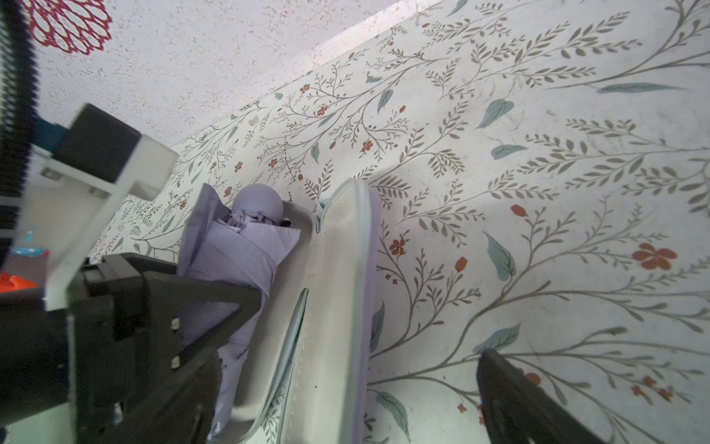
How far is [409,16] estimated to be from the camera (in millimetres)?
350

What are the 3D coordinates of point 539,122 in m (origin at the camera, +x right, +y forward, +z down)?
(0.139, 0.200, -0.070)

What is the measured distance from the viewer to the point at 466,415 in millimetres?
147

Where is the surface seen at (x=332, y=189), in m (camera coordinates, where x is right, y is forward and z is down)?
(-0.023, 0.270, -0.031)

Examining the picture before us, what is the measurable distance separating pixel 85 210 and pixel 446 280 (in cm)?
20.2

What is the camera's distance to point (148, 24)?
397 mm

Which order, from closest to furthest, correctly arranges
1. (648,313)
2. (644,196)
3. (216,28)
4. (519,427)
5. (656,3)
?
(519,427) → (648,313) → (644,196) → (656,3) → (216,28)

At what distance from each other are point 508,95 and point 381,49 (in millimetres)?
189

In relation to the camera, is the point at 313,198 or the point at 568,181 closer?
the point at 568,181

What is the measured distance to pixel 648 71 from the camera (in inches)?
7.08

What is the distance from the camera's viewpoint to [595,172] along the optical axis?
16.8 cm

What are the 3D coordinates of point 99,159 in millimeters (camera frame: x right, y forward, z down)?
(-116, 116, -27)

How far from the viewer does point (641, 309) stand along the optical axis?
0.134m

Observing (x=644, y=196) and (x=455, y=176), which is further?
(x=455, y=176)

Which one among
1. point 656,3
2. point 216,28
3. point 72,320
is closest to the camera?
point 72,320

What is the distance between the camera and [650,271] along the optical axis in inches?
5.44

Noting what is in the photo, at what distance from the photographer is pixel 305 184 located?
11.64 inches

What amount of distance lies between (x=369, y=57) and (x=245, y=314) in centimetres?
32.4

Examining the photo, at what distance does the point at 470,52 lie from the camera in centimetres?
26.4

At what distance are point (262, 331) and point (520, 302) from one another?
0.197 metres

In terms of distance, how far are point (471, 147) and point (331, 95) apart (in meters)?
0.210

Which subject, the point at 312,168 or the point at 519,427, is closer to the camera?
the point at 519,427

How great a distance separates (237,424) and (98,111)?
0.669ft
